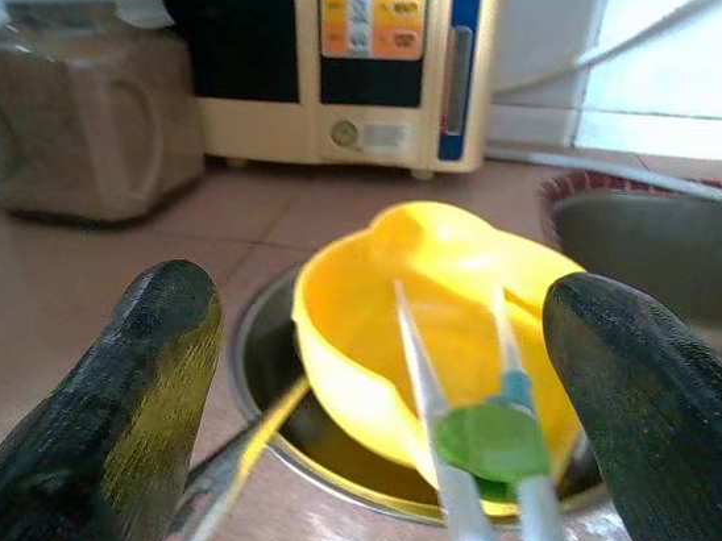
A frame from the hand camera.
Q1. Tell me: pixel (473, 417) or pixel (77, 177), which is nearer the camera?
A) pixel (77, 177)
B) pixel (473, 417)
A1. B)

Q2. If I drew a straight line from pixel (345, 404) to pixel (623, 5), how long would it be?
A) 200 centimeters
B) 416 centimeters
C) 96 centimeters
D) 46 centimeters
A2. D)

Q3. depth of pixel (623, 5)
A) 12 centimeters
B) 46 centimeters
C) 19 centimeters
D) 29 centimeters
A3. B)

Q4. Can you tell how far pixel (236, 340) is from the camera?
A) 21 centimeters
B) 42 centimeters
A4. A)

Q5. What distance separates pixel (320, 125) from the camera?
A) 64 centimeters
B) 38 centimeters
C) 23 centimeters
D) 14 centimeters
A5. B)

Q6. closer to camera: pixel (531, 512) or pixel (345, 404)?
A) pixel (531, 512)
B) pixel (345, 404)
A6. A)

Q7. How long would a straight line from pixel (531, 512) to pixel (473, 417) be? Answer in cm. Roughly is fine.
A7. 3 centimeters

